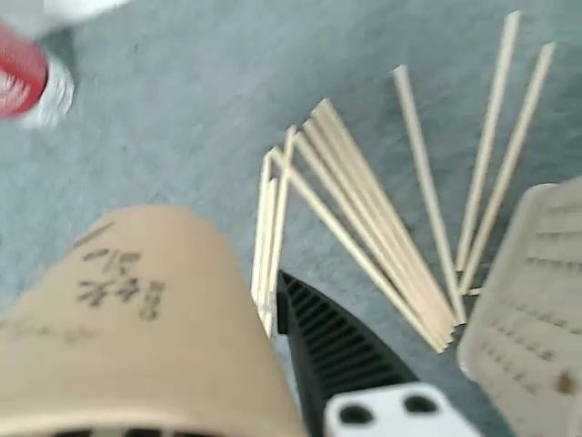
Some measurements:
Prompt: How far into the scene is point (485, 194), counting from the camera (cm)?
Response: Estimated at 28.8 cm.

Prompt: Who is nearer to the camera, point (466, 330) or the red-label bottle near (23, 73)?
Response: Looks like point (466, 330).

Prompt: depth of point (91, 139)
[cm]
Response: About 35.7 cm from the camera.

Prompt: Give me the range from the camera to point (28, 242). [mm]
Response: Looks like 361 mm.

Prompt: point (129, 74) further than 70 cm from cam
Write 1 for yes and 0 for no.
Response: 0

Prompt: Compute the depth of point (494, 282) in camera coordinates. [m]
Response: Somewhere near 0.277 m.

